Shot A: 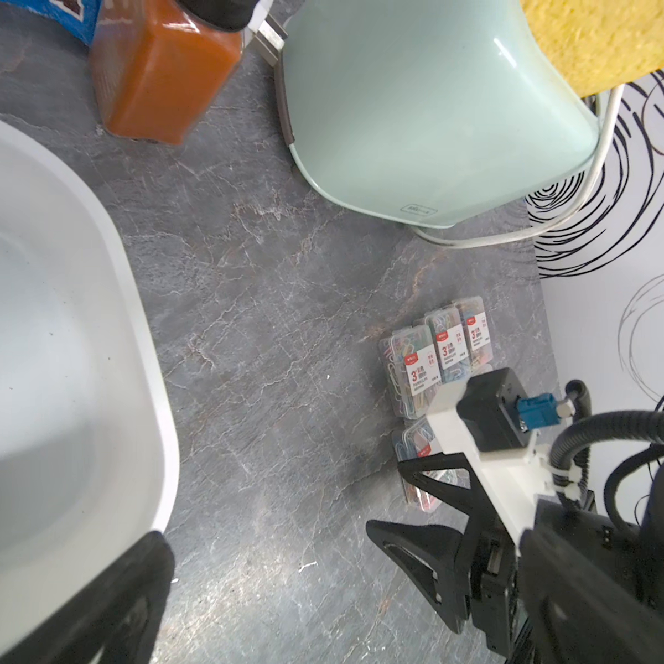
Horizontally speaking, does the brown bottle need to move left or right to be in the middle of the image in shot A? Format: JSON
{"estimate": "right"}
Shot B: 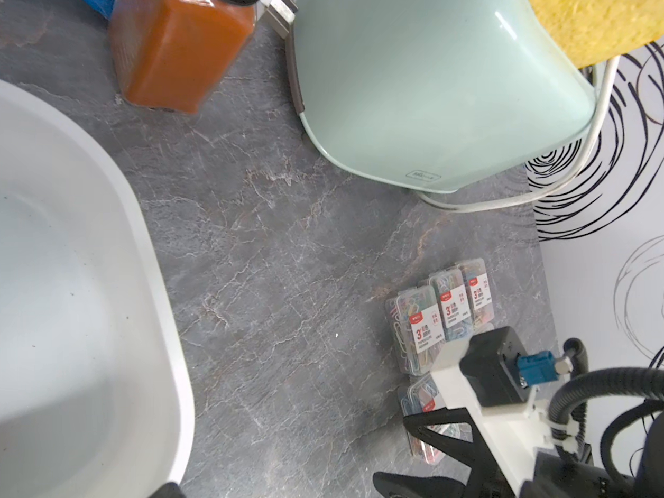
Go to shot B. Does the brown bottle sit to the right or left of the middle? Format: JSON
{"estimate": "left"}
